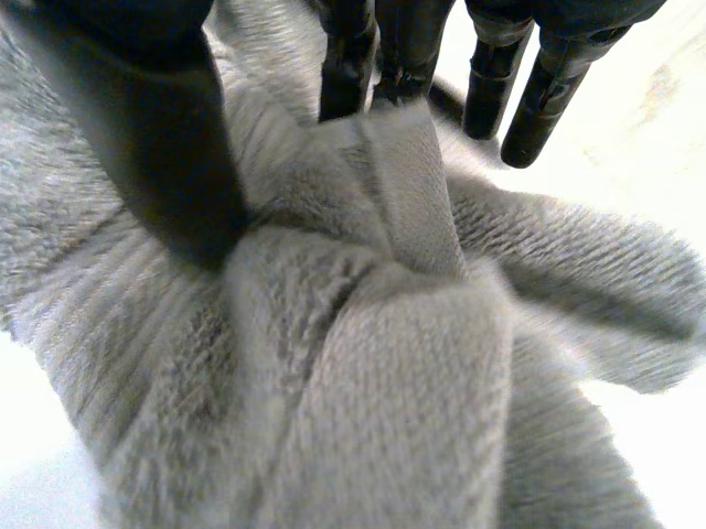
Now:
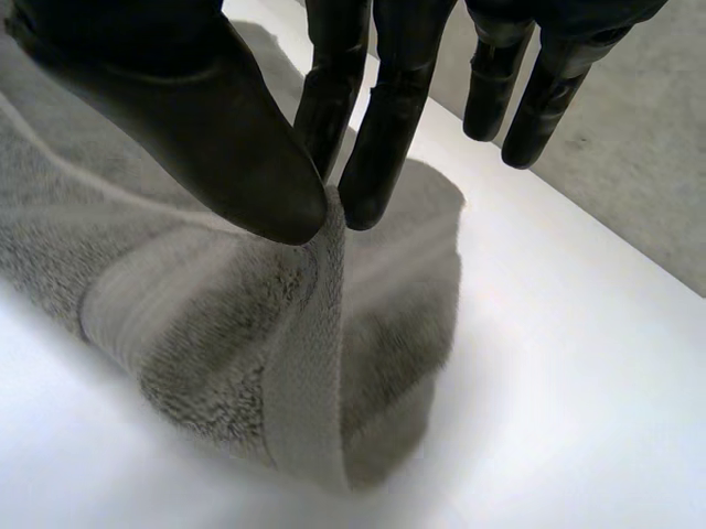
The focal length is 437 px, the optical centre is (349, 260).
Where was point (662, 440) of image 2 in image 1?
out of view
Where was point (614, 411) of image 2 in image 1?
out of view
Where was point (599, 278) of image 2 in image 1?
out of view
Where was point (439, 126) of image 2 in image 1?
[560, 164]
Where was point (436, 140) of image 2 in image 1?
[556, 183]
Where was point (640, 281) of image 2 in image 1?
out of view
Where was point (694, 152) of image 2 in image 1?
out of view
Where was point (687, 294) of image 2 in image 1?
out of view
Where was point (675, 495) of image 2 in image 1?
out of view
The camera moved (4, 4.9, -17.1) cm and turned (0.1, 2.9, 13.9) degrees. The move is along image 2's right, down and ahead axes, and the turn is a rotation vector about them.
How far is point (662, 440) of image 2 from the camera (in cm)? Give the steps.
In image 1: out of view, so can't triangulate
Estimated depth ~ 39.2 cm
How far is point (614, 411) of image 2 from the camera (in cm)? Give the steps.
In image 1: out of view, so can't triangulate
Estimated depth ~ 40.0 cm
